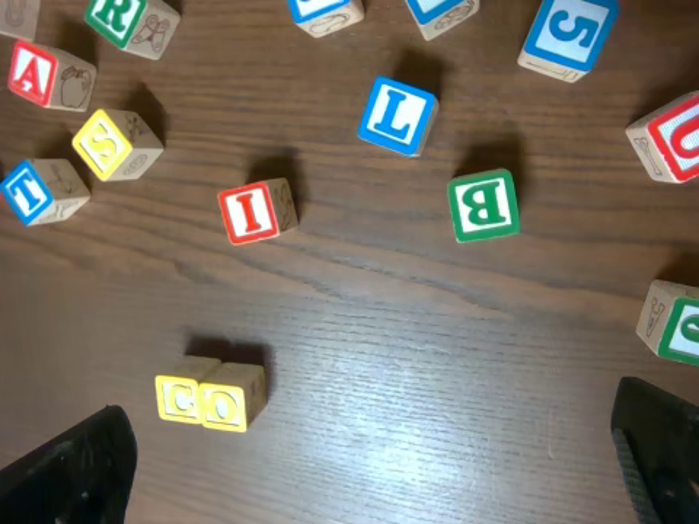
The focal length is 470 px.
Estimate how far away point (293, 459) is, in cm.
31.3
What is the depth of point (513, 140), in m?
0.240
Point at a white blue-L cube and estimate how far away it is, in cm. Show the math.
Location: (401, 109)
Edge pixels: (387, 149), (409, 86)
Span in the image = √((409 − 387)² + (149 − 86)²) = 67 px
True span ≈ 3.0 cm
Distance from the camera = focal length × true span / span in the image = 470 × 3.0 / 67 = 21.0 cm
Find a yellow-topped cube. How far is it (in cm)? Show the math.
Location: (117, 144)
Edge pixels: (93, 169), (142, 120)
Span in the image = √((142 − 93)² + (169 − 120)²) = 69 px
True span ≈ 4.1 cm
Distance from the camera = focal length × true span / span in the image = 470 × 4.1 / 69 = 27.9 cm
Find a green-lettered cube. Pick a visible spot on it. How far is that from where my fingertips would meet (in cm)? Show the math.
Where the fingertips would meet: pixel (355, 433), depth ≈ 9.5 cm
Green-lettered cube: pixel (482, 194), depth ≈ 22.0 cm
Forward = object depth − fingertip depth = 22.0 − 9.5 = 12.5 cm
Right of the fingertips ≈ 5.9 cm
Down from the fingertips ≈ -6.5 cm
Total distance = √(forward² + right² + down²) = √(12.5² + 5.9² + (-6.5)²) = 15.3 cm
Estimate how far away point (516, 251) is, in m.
0.251
